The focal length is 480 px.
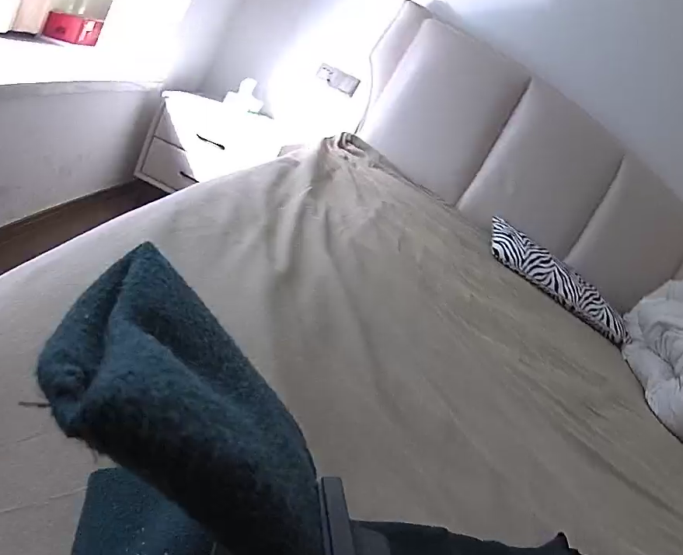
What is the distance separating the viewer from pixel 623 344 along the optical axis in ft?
4.657

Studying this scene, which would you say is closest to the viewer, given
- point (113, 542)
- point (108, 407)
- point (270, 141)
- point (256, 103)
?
point (108, 407)

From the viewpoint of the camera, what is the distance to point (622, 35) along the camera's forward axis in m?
1.498

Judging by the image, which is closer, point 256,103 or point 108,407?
point 108,407

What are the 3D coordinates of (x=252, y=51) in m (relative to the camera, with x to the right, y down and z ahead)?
(-0.342, -0.963, 1.822)

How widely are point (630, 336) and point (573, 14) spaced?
1.247m

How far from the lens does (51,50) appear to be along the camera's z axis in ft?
4.362

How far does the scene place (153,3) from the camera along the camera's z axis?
1.477 m

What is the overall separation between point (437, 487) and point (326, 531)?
1.006ft

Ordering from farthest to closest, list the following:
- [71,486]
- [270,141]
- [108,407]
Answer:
[270,141], [71,486], [108,407]

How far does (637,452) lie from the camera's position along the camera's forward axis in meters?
0.743

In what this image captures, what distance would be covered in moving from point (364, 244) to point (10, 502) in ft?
2.119

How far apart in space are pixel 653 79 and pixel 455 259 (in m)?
1.326

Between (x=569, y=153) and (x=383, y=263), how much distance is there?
1205mm

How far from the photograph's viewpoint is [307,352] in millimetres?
423

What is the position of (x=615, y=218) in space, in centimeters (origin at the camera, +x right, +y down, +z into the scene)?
(102.1, -26.2, 156.9)

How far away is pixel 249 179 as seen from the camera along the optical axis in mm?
778

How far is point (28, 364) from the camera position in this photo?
0.247 metres

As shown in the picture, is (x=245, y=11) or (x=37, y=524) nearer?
(x=37, y=524)

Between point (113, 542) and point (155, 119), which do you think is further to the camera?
point (155, 119)

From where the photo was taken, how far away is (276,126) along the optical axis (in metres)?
1.706

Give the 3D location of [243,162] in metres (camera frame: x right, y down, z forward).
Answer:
(-0.324, -0.398, 1.574)

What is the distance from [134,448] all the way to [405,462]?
13.33 inches
